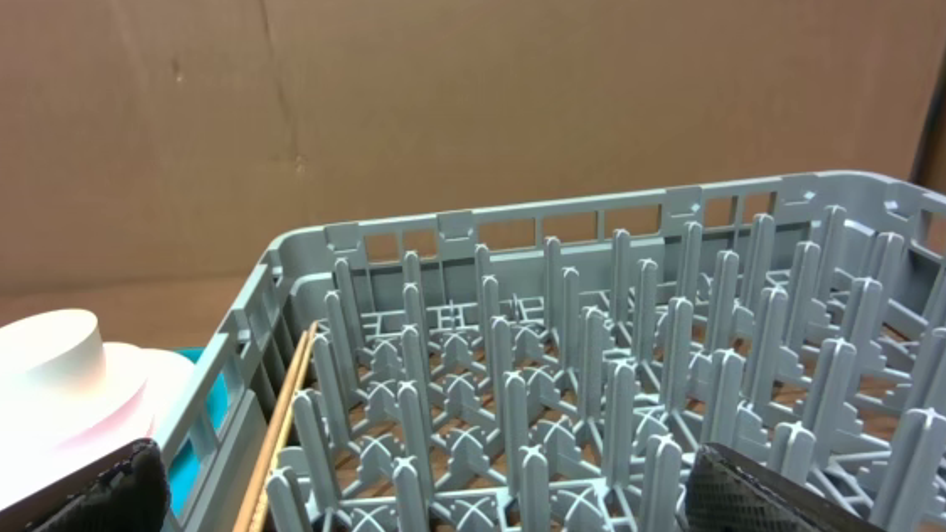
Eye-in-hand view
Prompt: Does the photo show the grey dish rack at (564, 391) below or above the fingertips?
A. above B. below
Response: A

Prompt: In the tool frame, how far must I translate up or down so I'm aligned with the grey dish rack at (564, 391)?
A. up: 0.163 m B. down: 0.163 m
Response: B

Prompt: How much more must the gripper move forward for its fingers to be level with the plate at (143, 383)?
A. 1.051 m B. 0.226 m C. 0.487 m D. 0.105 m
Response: B

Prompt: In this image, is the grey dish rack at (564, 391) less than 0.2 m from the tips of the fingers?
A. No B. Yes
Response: A

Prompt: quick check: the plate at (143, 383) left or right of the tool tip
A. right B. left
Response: B

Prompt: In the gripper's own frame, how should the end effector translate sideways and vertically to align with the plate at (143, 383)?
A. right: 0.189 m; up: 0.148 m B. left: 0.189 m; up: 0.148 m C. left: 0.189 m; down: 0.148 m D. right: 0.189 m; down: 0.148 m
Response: C

